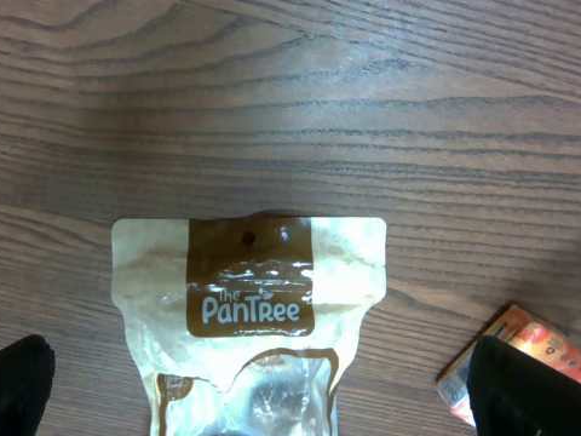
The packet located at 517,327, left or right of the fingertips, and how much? I'd say 15.7 centimeters right.
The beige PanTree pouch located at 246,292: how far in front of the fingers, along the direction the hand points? The beige PanTree pouch located at 246,292: 10.5 centimeters.
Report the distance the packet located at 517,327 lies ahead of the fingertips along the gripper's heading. It's 10.9 centimeters.
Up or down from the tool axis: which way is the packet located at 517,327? Move the gripper down.
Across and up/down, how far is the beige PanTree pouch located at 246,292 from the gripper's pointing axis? You'd move 0.4 centimeters left and 5.8 centimeters down.
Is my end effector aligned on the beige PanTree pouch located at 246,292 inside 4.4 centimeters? no
